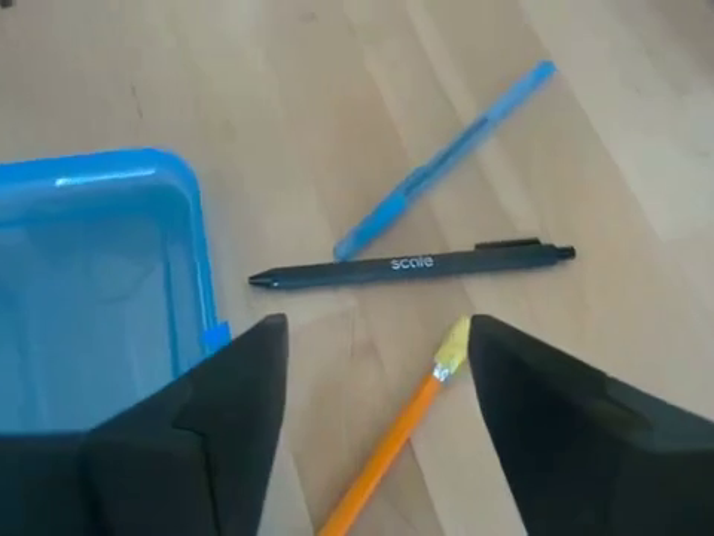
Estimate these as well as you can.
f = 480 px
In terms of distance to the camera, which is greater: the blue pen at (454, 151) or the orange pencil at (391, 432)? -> the blue pen
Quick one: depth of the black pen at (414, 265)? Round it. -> 22 centimetres
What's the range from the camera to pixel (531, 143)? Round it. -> 25 centimetres
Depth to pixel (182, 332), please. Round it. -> 21 centimetres
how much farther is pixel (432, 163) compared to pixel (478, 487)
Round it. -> 5 centimetres
